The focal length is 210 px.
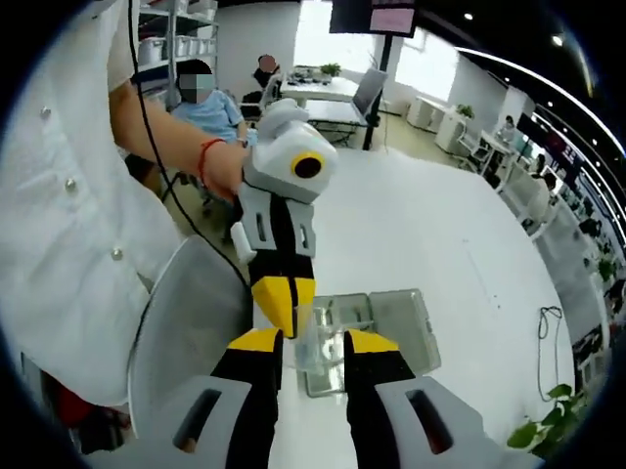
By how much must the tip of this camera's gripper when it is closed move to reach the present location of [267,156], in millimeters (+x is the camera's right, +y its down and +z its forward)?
(-40, -126, 24)

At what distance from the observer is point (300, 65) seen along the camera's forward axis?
309.1cm

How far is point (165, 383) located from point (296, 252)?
0.23 m

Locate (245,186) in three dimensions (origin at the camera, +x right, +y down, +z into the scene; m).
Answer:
(-0.059, -0.045, 0.165)

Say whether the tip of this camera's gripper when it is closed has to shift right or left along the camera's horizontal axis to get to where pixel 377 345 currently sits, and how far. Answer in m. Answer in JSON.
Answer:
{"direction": "right", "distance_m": 0.025}

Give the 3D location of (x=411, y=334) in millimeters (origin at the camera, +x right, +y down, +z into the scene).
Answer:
(168, 165, 303)

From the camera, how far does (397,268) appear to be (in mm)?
421

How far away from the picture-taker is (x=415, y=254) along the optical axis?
45.1cm

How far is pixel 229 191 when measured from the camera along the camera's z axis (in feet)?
0.68

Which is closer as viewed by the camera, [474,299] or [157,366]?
[157,366]

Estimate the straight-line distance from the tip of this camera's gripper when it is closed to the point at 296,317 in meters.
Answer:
0.02

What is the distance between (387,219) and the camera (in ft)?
1.70

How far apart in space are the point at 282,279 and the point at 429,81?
18.593 ft

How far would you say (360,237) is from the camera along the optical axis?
46.8 centimetres

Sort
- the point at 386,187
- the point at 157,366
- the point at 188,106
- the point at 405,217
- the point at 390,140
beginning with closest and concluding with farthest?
1. the point at 157,366
2. the point at 405,217
3. the point at 386,187
4. the point at 188,106
5. the point at 390,140

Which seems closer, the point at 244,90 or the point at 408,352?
the point at 408,352

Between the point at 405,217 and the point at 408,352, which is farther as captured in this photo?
the point at 405,217

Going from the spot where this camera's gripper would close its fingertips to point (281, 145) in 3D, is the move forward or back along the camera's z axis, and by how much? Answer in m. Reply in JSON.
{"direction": "forward", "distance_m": 0.019}

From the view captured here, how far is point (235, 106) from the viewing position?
103.6cm

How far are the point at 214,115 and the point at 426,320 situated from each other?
51.00 inches

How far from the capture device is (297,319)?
0.14m

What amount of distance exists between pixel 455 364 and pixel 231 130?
1.39 m

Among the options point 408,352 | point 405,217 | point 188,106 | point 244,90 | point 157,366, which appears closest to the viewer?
point 157,366

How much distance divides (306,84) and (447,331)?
2.69 meters

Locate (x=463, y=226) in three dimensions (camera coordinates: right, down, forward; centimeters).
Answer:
(48.6, -4.2, 54.8)

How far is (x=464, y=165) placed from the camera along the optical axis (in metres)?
2.78

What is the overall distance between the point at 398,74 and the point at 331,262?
16.885 ft
